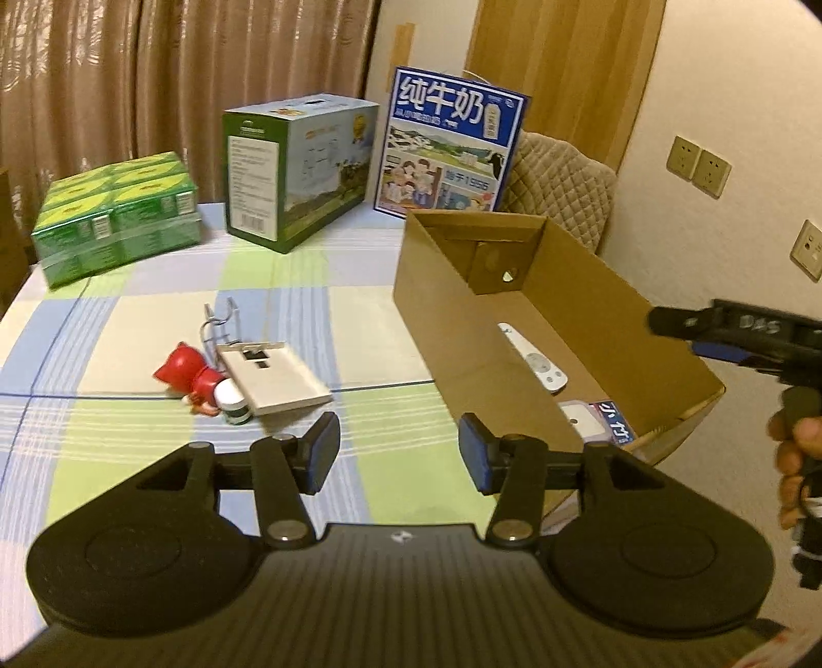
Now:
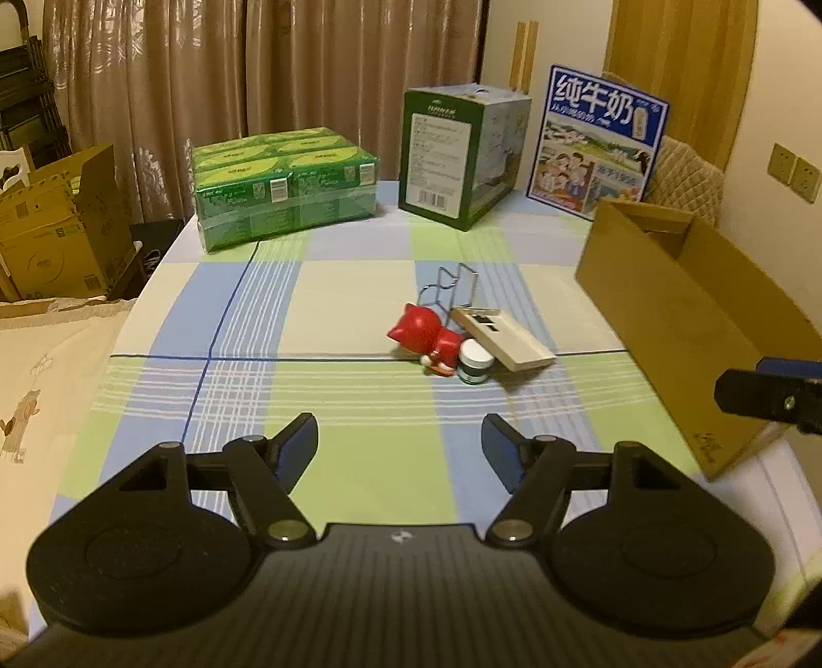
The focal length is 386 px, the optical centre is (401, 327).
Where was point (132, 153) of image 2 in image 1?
[35, 173]
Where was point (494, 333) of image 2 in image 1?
[261, 370]
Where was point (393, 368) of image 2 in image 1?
[165, 407]
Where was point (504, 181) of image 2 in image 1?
[342, 196]
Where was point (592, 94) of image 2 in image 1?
[438, 94]
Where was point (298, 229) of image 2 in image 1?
[126, 262]
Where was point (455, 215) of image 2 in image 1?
[273, 237]
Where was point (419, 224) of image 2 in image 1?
[240, 250]
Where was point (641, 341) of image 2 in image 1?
[442, 371]
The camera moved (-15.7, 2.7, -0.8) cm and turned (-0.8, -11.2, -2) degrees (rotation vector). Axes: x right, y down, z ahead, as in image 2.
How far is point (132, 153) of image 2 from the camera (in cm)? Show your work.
In image 1: (35, 173)
Lens distortion: too large to triangulate
Estimated depth: about 119.4 cm
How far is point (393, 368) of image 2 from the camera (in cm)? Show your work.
In image 1: (165, 407)
Lens distortion: too large to triangulate
Estimated depth: about 36.1 cm
